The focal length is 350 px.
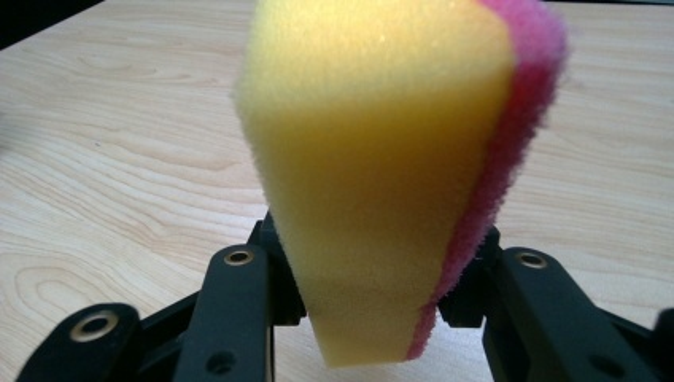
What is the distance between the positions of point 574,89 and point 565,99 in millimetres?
16

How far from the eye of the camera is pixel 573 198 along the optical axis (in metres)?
0.20

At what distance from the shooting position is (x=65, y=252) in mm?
220

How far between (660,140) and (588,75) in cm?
8.3

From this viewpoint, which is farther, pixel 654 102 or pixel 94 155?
pixel 94 155

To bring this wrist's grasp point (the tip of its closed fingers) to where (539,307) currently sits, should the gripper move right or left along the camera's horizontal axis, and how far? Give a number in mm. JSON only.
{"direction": "right", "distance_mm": 25}

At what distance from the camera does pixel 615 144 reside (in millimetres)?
225

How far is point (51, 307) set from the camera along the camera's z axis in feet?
0.64

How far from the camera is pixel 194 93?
0.34m

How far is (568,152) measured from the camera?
0.23m

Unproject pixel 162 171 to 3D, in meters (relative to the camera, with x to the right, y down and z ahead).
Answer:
(-0.132, -0.015, 0.263)

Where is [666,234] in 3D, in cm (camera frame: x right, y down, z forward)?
(17.3, 2.3, 18.0)

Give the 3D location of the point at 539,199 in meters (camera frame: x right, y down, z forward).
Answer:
(0.120, 0.005, 0.204)

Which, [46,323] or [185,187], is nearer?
[46,323]

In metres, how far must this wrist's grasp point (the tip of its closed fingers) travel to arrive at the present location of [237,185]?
0.15

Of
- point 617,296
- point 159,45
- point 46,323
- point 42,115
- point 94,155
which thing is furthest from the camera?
point 159,45

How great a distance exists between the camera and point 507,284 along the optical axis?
0.221ft

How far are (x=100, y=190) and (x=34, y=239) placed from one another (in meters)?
0.05

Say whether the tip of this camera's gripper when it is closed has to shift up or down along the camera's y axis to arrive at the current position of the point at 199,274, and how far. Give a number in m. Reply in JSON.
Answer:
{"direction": "down", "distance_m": 0.041}

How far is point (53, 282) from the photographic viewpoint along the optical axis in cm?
20.6

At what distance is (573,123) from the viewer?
0.24m

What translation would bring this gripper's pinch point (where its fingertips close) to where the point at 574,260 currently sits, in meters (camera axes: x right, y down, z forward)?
(0.114, 0.029, 0.064)

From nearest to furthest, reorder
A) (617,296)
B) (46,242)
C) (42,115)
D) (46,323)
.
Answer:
(617,296) → (46,323) → (46,242) → (42,115)

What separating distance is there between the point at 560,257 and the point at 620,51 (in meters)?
0.23

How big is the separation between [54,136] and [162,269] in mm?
218

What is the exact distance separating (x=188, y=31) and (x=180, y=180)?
29.1cm
